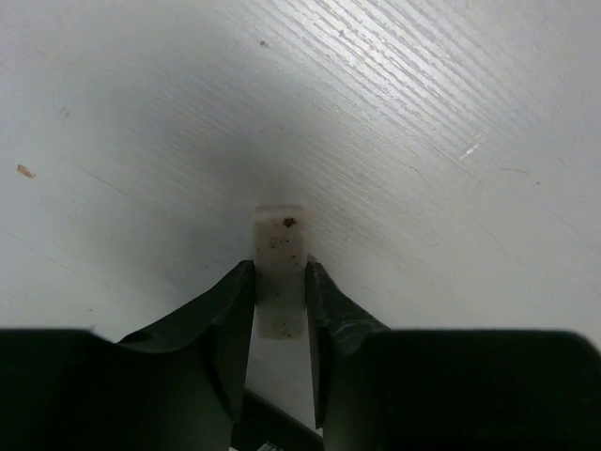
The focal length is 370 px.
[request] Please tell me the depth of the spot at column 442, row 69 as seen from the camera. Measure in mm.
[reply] About 124mm from the camera.
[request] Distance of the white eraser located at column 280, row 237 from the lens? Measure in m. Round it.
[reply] The camera is 0.14m from the white eraser located at column 280, row 237.
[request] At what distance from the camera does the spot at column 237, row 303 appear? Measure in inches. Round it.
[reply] About 4in from the camera.
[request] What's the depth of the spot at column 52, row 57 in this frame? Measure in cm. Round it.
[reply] I'd estimate 12cm.
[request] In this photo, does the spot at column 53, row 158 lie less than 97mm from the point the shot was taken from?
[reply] no
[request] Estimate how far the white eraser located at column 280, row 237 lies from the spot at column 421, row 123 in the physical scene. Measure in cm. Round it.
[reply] Looks like 7cm.
